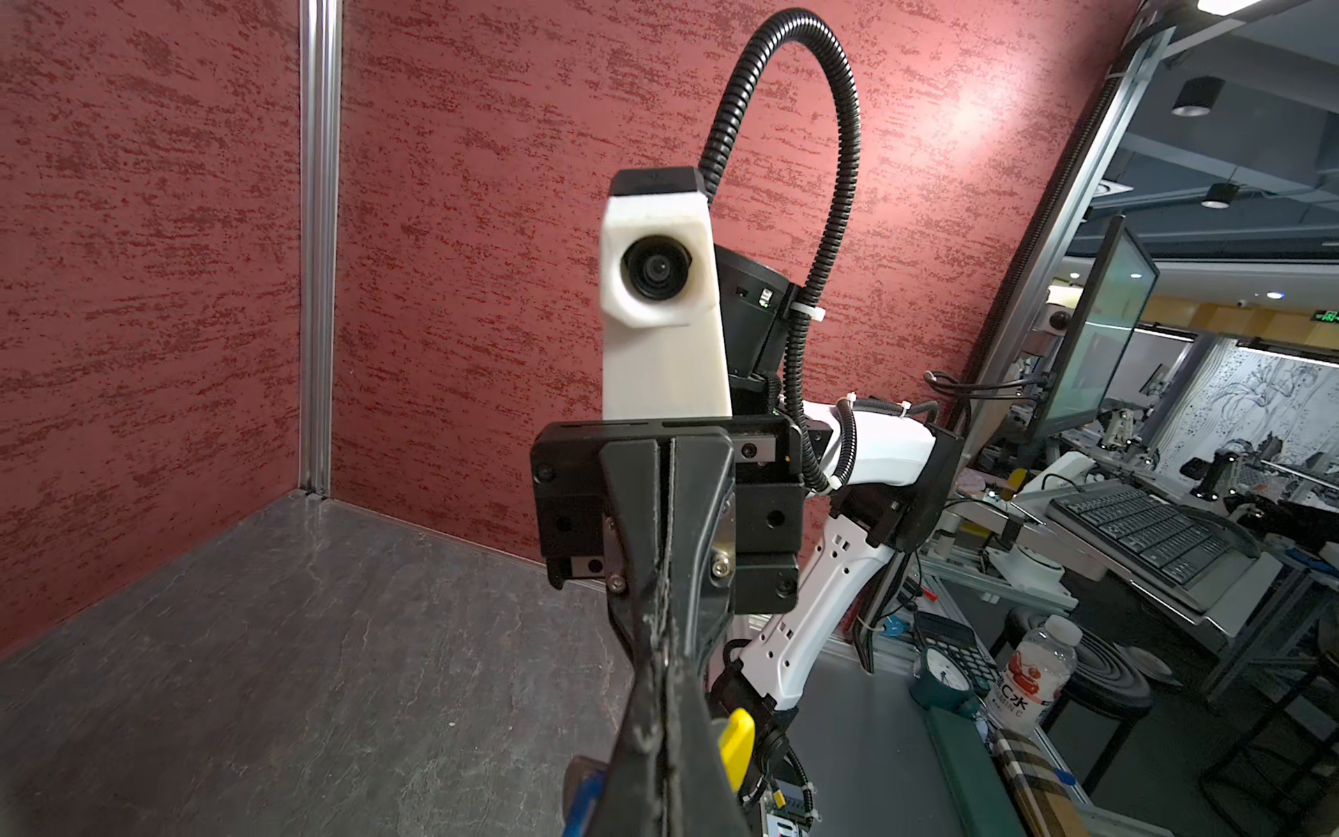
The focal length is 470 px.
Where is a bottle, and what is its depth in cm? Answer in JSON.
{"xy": [1043, 660], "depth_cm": 68.4}
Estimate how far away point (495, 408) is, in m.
0.798
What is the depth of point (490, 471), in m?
0.835
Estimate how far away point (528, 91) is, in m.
0.651
